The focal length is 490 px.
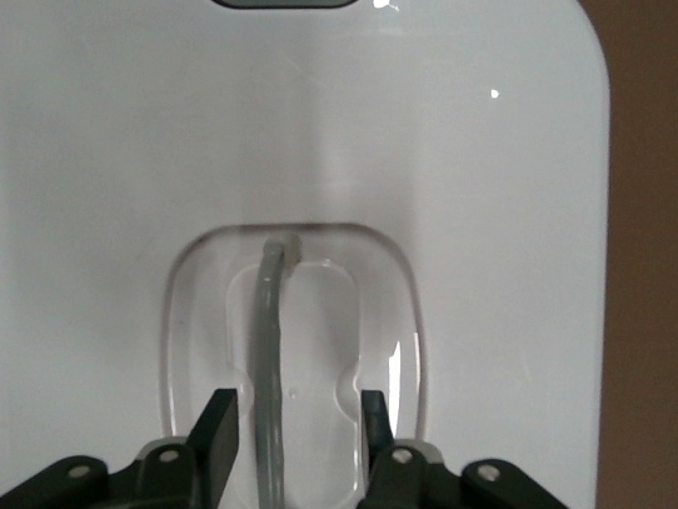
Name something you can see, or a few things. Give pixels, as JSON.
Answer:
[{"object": "thin clear handle", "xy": [268, 357]}]

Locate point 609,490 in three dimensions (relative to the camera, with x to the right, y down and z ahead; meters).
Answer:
(0.112, 0.098, 0.203)

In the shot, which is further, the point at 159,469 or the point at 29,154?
the point at 29,154

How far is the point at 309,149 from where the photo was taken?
16.9 cm

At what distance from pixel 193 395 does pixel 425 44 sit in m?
0.152

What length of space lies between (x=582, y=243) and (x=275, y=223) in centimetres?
11.2

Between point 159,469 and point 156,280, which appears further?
point 156,280

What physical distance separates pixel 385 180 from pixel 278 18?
0.217 feet

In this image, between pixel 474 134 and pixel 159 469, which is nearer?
pixel 159 469

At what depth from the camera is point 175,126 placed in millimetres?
166

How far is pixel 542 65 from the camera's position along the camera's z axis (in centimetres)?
17.0

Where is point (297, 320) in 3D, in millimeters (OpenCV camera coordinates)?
(-15, 24, 178)

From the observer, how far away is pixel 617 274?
0.189m

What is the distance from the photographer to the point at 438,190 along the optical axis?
173mm

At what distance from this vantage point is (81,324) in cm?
17.3

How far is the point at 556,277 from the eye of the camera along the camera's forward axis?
7.07 inches

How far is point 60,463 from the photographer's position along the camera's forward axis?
0.362 feet

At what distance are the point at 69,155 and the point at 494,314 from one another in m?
0.162
